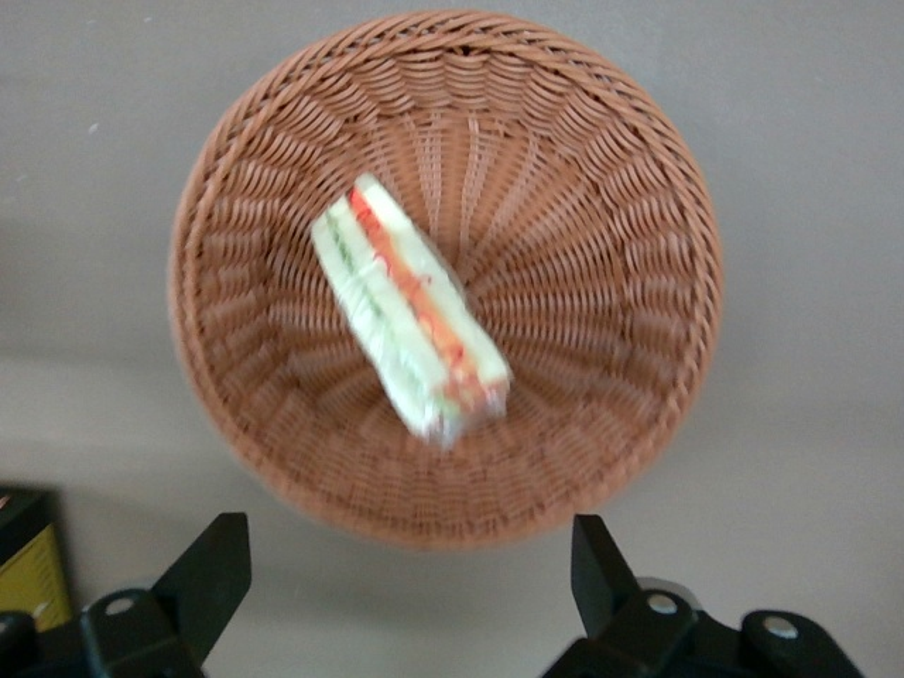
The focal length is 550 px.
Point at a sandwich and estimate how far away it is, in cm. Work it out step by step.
Location: (408, 322)
Opposite edges: (357, 339), (456, 281)
Apparent size = √((456 − 357)² + (339 − 281)²) = 115 px
True size ≈ 5.3 cm
Depth = focal length × true size / apparent size = 550 × 5.3 / 115 = 25.3 cm
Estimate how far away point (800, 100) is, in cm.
30.6
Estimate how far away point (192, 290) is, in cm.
28.7
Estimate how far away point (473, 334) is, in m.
0.237
